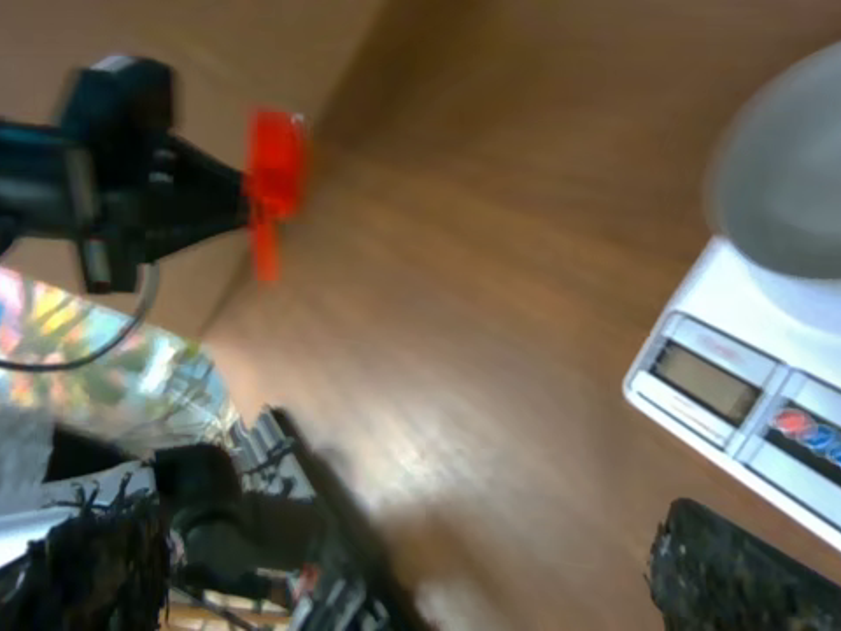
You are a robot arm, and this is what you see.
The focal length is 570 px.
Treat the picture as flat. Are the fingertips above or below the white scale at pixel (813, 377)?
In the picture, the fingertips are below the white scale at pixel (813, 377).
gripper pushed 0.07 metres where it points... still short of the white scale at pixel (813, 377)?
yep
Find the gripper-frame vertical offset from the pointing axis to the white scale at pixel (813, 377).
The gripper should go 2.8 inches down.
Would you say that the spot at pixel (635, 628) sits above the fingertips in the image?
Nope.
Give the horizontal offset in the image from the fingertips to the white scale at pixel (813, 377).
Around 7.5 inches to the right.
